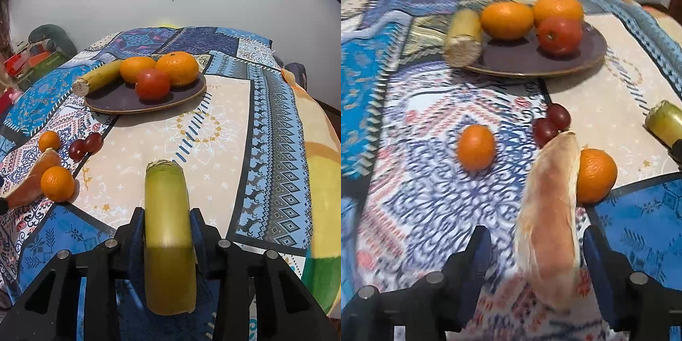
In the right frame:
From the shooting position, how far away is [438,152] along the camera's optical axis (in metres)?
0.191

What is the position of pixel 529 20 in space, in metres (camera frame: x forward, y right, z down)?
(0.244, 0.016, -0.175)

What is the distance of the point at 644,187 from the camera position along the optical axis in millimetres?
167

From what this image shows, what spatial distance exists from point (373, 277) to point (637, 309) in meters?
0.141

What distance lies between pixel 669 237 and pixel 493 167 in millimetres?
141

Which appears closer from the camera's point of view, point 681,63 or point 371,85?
point 371,85

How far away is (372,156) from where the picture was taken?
0.641 feet

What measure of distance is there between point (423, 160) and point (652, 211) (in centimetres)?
18.2

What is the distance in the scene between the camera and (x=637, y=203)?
0.160m

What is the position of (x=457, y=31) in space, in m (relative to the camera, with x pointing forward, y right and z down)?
(0.196, -0.053, -0.129)

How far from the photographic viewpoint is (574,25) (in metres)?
0.219

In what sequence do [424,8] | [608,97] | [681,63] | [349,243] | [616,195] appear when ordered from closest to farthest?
1. [349,243]
2. [616,195]
3. [608,97]
4. [681,63]
5. [424,8]

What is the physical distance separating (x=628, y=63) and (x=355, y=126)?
1.053ft

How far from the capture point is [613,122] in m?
0.202

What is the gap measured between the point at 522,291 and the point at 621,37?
13.23 inches

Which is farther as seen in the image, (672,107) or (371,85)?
(371,85)

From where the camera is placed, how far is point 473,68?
21.0 cm

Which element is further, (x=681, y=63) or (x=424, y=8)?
(x=424, y=8)

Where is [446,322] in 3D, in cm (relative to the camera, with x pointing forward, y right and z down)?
(6.3, -2.2, 4.7)

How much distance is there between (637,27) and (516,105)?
0.888 feet

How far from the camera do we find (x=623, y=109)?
212mm

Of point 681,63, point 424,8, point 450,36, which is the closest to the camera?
point 450,36

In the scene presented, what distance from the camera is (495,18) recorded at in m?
0.234
